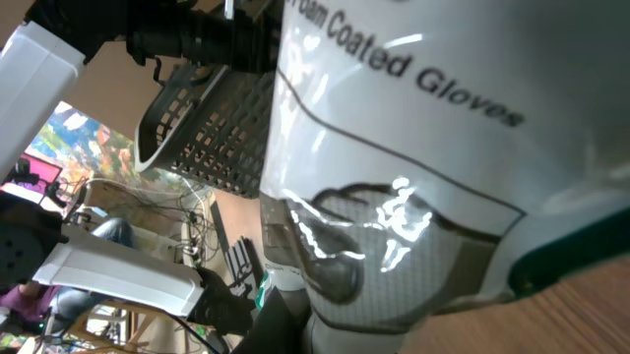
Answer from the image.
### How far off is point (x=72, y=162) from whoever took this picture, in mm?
2329 millimeters.

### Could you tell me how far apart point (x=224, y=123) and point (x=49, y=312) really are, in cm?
I get 147.3 centimeters.

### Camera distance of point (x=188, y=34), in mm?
The depth is 368 millimeters.

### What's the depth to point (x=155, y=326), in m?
2.247 meters.

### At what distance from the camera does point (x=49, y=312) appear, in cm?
Somewhere near 139.6 centimeters.

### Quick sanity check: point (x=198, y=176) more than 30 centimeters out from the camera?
Yes

